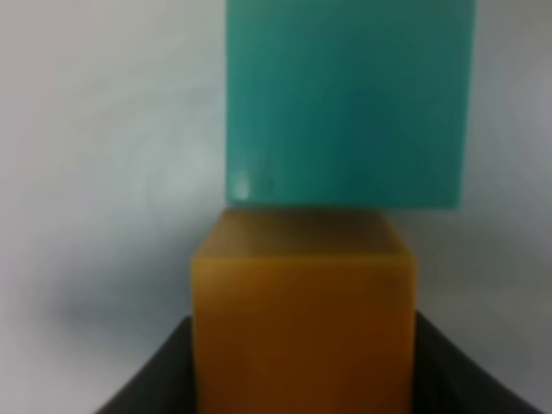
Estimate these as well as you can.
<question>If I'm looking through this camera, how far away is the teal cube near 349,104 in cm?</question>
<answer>8.9</answer>
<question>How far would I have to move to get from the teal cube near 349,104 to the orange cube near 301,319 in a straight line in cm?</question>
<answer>4.1</answer>
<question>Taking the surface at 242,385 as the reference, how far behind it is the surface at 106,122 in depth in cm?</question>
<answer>2.7</answer>
